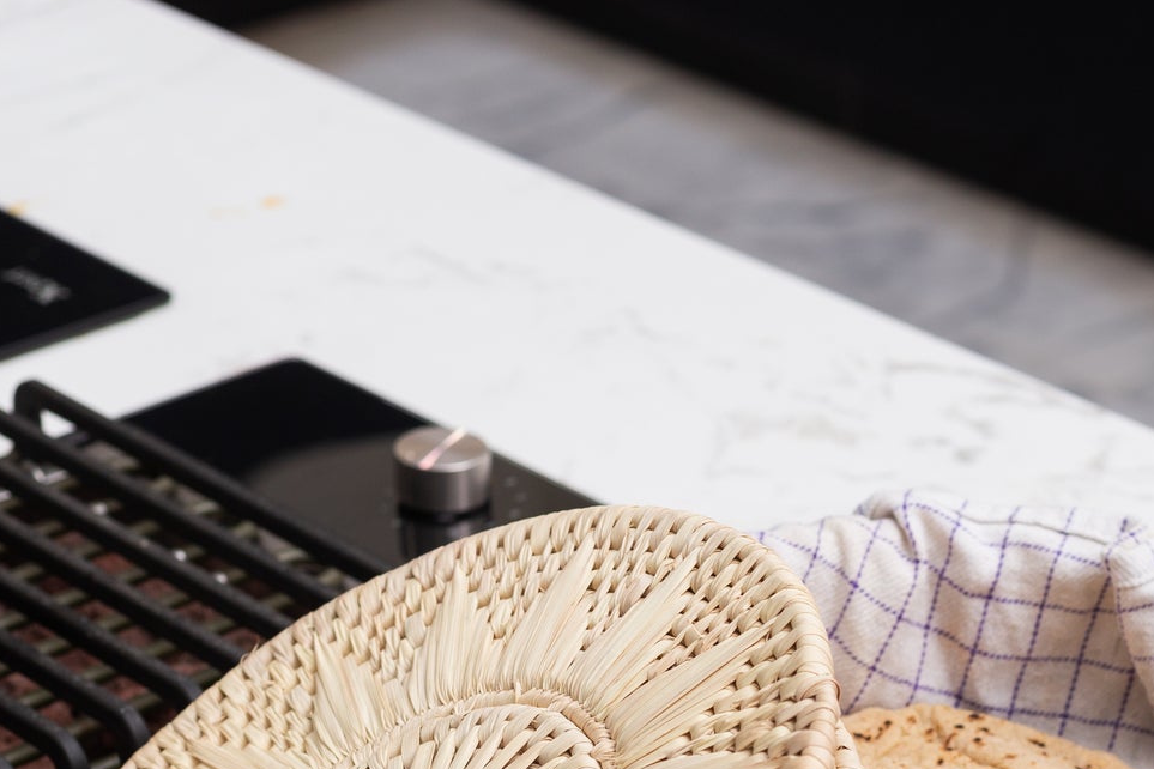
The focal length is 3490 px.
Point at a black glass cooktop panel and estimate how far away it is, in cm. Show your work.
Position in the image: (331, 456)
Edge pixels: (131, 415), (591, 501)
Size in pixels = sqrt((591 - 131)**2 + (501 - 415)**2) = 468 px
True size ~ 21.7 cm
Depth = focal length * true size / size in pixels = 3490 * 21.7 / 468 = 161.8 cm
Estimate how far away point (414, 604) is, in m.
1.234
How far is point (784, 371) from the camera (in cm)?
171.2
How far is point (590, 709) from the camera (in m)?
1.147
